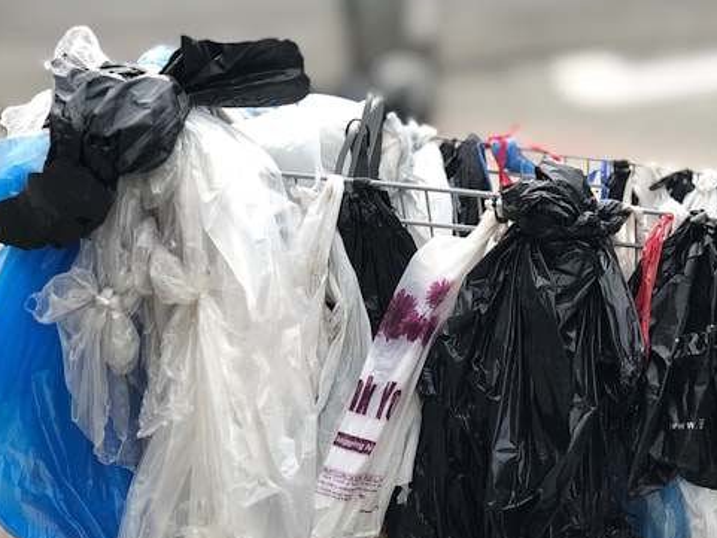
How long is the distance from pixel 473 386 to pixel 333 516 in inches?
13.3

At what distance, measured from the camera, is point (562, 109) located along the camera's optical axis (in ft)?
34.7

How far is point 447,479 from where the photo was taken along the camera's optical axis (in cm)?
323

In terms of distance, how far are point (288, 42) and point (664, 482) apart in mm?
1111

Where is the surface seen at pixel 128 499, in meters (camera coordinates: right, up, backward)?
(-0.40, -0.41, -3.22)

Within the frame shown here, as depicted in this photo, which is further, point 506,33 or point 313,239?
point 506,33

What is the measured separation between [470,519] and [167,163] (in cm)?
83

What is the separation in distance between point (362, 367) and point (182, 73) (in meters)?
0.63

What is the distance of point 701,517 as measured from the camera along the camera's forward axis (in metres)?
3.22

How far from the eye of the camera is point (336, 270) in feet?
10.8

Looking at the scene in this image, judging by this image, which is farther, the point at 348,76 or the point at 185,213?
the point at 348,76

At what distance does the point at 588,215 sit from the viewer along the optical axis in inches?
127

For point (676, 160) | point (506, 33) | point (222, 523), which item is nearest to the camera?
point (222, 523)

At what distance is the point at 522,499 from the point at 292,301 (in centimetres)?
54

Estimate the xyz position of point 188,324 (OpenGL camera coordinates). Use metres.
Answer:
(-0.30, -0.10, -3.20)

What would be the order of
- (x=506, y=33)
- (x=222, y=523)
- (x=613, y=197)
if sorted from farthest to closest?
(x=506, y=33)
(x=613, y=197)
(x=222, y=523)

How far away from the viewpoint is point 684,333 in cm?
322

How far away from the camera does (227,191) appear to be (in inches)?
127

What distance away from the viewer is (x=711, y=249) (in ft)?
10.6

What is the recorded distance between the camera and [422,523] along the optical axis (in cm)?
323

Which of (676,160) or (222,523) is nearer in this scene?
(222,523)

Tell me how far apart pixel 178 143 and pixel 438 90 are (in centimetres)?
782

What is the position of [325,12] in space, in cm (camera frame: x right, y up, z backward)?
(-23, 188, -1350)
